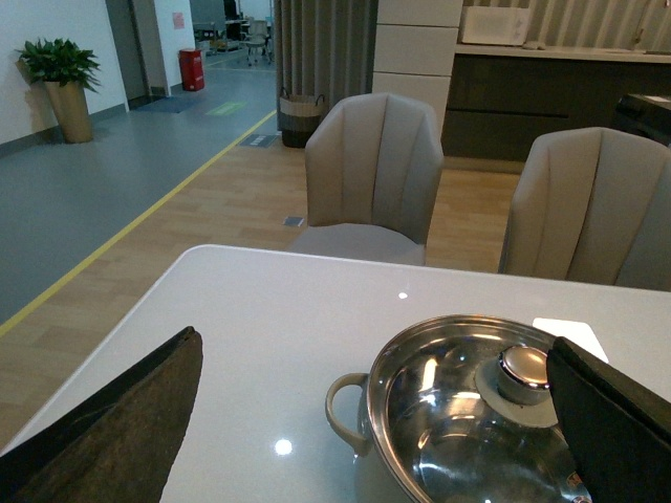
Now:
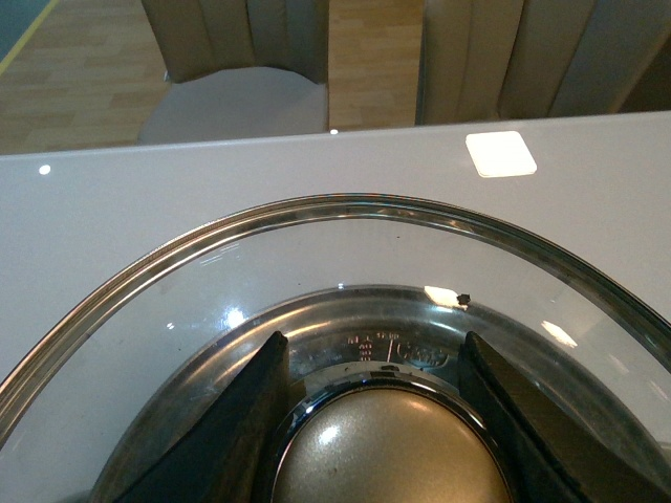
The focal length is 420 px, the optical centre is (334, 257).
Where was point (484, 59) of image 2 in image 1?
[555, 244]
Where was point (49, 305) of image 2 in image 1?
[269, 331]
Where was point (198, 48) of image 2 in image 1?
[333, 206]
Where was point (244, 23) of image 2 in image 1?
[370, 194]
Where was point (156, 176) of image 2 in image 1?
[332, 274]
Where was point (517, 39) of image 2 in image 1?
[581, 234]
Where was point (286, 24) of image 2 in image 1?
[402, 200]
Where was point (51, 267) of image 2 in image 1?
[269, 312]
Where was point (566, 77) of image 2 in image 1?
[623, 267]
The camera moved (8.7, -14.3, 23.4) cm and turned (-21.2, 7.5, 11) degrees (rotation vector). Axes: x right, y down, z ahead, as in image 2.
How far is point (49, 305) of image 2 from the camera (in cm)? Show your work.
Same point in image 1: (269, 331)
Lens distortion: small
With the camera's turn undone = (269, 331) rotated by (21.2, -7.5, -11) degrees = (212, 191)
Shift in x = 212 − 49 = 163 px
Pixels from centre = 212 − 334 = -122 px
Depth = (focal length × move right − pixels from centre × move ahead) ÷ shift = (420 × 8.7 − (-122) × 23.4) ÷ 163 = (3654 − (-2854.8)) ÷ 163 = 6508.8 ÷ 163 = 39.9 cm
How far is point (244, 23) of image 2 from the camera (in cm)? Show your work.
Same point in image 1: (370, 194)
Lens distortion: small
With the camera's turn undone = (370, 194) rotated by (21.2, -7.5, -11) degrees = (285, 17)
Shift in x = 285 − 244 = 41 px
Pixels from centre = 285 − 334 = -49 px
Depth = (focal length × move right − pixels from centre × move ahead) ÷ shift = (420 × 8.7 − (-49) × 23.4) ÷ 41 = (3654 − (-1146.6)) ÷ 41 = 4800.6 ÷ 41 = 117.1 cm
